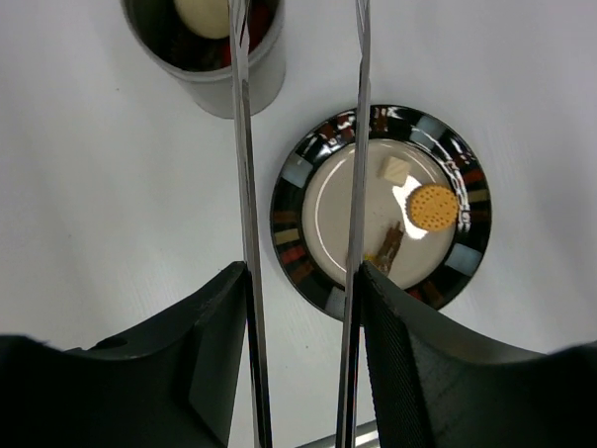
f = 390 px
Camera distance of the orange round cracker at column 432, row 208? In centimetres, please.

around 39.0cm

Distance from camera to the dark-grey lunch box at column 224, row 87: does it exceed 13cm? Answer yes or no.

yes

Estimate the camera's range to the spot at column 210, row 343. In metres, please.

around 0.092m

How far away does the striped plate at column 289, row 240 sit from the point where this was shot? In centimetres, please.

around 38.8cm

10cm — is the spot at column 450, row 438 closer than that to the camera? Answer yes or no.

yes

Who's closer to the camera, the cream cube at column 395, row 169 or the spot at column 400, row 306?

the spot at column 400, row 306

